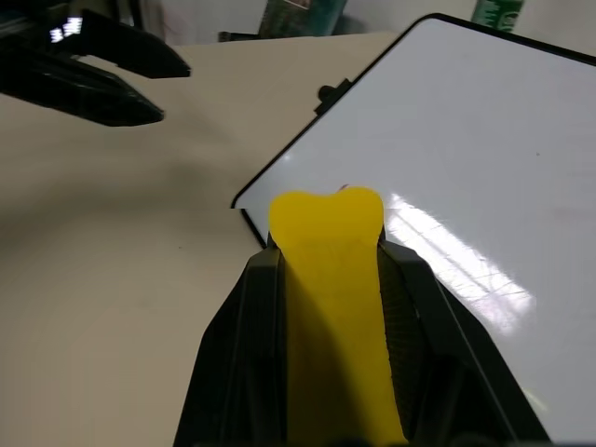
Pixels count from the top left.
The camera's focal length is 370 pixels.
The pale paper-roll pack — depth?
I don't see any pale paper-roll pack in this image.
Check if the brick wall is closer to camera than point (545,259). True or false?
The camera can't see the brick wall from here.
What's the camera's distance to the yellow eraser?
I'd say 9.2 cm.
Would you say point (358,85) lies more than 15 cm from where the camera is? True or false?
true
